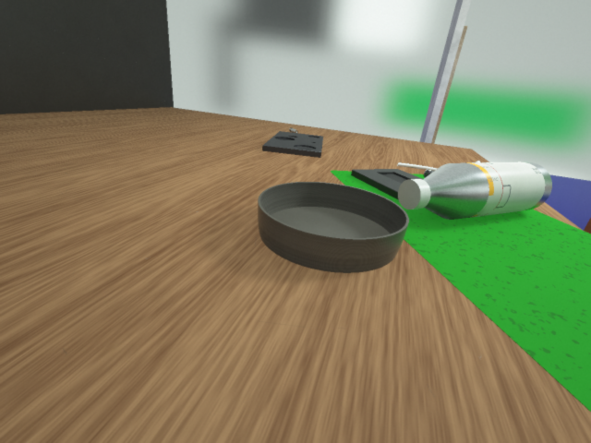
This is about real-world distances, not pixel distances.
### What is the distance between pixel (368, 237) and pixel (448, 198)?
10 cm

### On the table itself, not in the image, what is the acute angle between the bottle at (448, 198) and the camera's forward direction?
63°

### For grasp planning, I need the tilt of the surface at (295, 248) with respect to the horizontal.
85°

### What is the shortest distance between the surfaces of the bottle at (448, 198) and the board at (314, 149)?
25 cm

